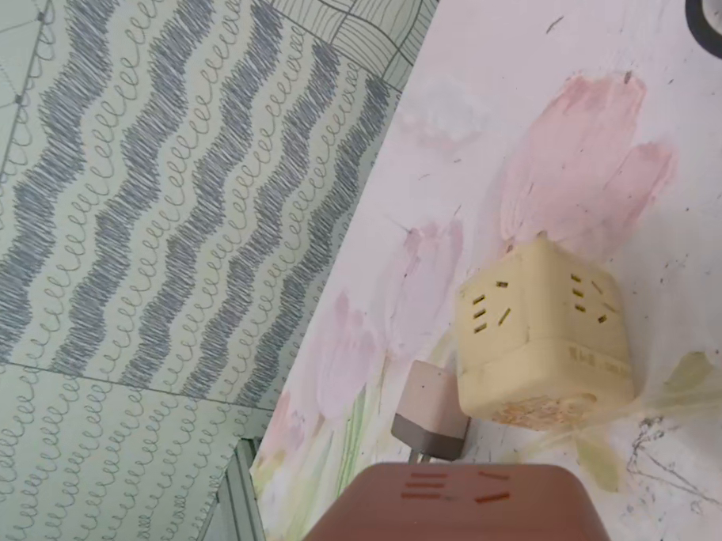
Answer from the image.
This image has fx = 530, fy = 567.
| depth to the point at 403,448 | 0.340m |
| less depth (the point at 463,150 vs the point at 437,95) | the point at 463,150 |
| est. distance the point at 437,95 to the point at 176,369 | 0.358m |
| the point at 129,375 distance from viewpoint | 0.553m |
